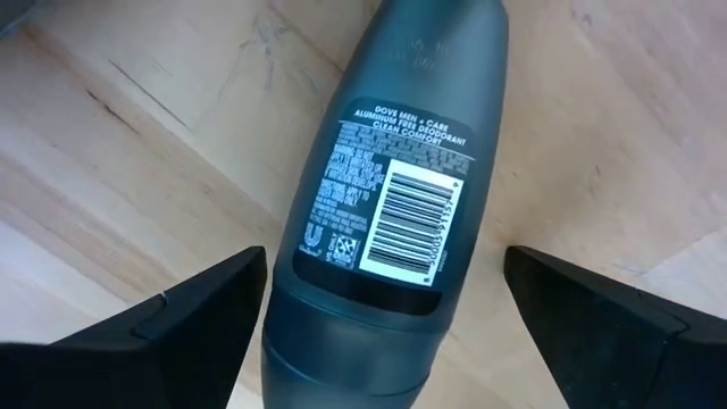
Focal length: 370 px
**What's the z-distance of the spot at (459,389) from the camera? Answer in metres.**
Around 0.126m.

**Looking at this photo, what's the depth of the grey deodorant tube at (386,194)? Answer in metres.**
The depth is 0.072m.

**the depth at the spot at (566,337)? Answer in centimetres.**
Depth: 8.3cm.

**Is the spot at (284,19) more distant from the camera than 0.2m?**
no

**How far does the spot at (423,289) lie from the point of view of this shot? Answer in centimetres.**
7.4cm, roughly.

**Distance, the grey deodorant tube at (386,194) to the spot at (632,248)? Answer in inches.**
About 2.9in, straight-line.

